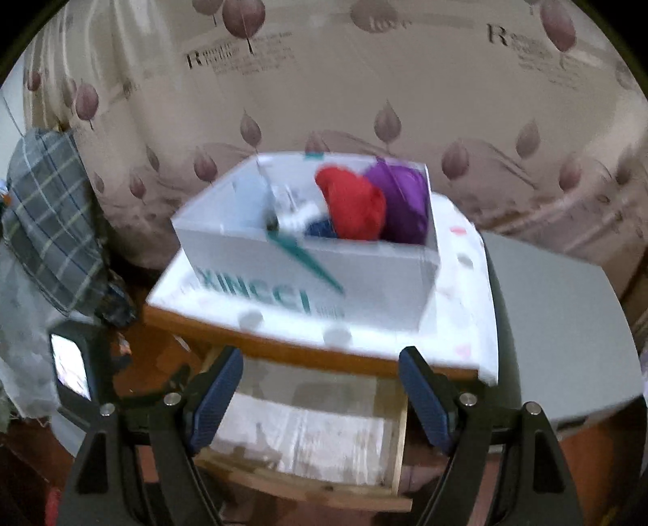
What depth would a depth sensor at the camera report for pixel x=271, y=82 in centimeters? 36.4
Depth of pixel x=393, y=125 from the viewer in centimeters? 39.4
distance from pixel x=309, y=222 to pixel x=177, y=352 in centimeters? 78.7
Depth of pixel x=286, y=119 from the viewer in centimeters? 43.1
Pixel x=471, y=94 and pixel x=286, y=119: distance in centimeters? 36.8
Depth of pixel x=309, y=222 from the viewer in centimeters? 28.3
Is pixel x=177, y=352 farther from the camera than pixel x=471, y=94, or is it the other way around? pixel x=177, y=352
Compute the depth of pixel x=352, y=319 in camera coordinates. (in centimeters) 27.2
